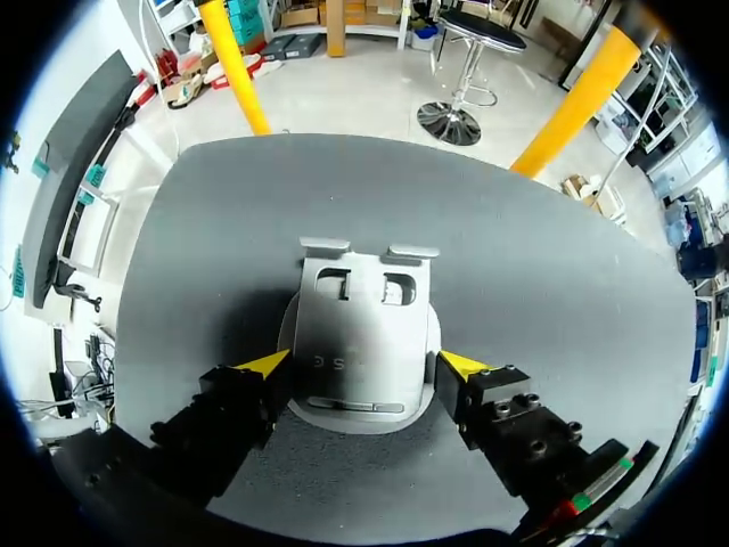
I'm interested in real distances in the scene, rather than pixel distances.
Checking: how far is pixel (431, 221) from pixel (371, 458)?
Just about 0.140 metres.
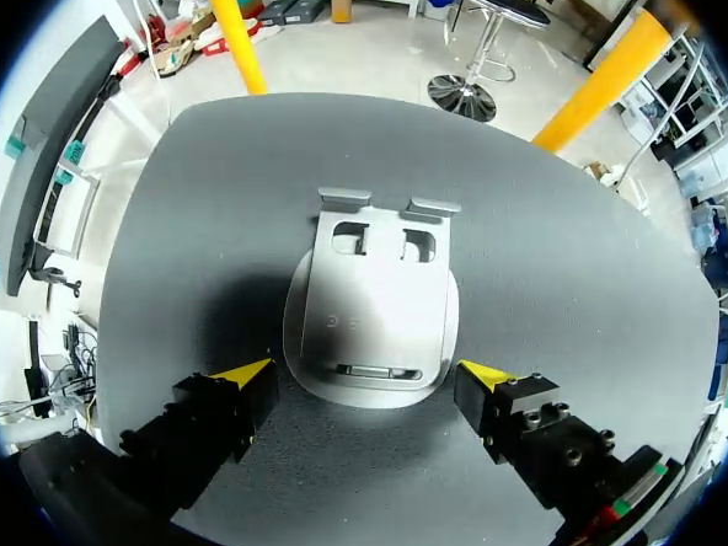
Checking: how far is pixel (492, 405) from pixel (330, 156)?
Just about 0.141 metres.
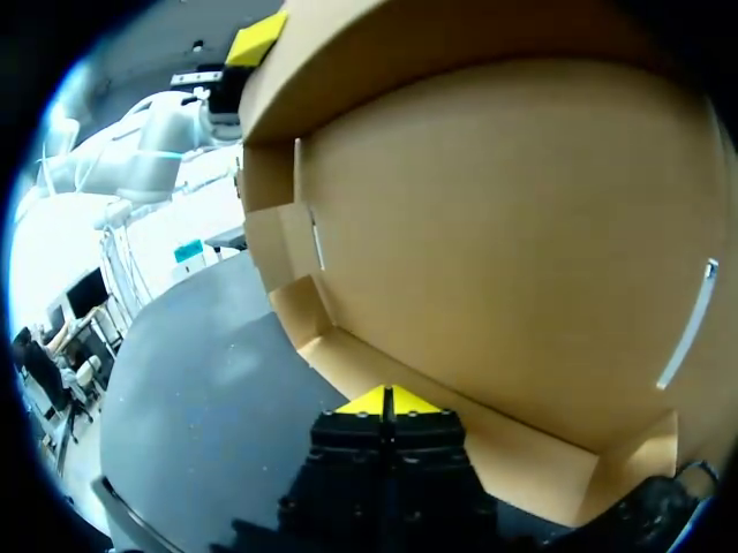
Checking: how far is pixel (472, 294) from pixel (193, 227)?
Just about 2.834 metres.
